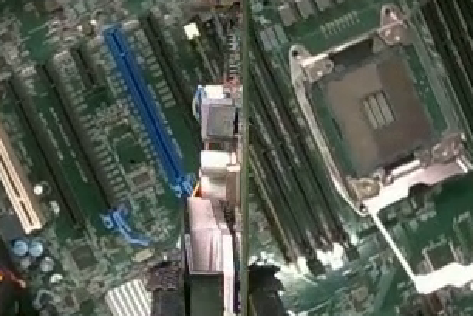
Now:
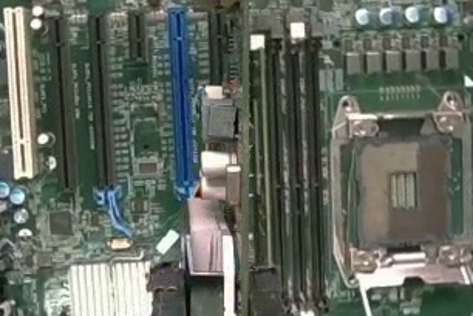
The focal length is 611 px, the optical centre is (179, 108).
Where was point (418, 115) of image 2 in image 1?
[364, 37]
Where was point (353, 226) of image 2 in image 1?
[345, 160]
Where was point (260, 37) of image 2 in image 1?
[192, 25]
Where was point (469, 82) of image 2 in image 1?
out of view
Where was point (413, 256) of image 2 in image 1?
[409, 165]
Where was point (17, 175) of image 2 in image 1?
[28, 230]
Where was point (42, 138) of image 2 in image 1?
[37, 189]
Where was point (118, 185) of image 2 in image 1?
[120, 204]
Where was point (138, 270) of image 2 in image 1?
hidden
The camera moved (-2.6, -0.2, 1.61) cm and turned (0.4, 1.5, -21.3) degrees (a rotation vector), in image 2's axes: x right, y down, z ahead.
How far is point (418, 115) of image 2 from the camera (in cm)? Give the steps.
Match in image 1: (364, 37)
Lens distortion: small
Corrected for the turn = (364, 37) rotated by (-0.4, -1.5, 21.3) degrees = (359, 110)
Parallax in x = 359 − 418 = -59 px
Pixels from centre = 359 − 179 = 180 px
Depth = (focal length × move right − pixels from centre × move ahead) / parallax = (611 × (-2.6) − 180 × 1.61) / (-59) = (-1588.6 − 289.8) / (-59) = -1878.4 / (-59) = 31.8 cm
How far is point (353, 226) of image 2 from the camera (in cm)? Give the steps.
Match in image 1: (345, 160)
Lens distortion: small
Corrected for the turn = (345, 160) rotated by (-0.4, -1.5, 21.3) degrees = (298, 217)
Parallax in x = 298 − 353 = -55 px
Pixels from centre = 298 − 179 = 119 px
Depth = (focal length × move right − pixels from centre × move ahead) / parallax = (611 × (-2.6) − 119 × 1.61) / (-55) = (-1588.6 − 191.59) / (-55) = -1780.19 / (-55) = 32.4 cm
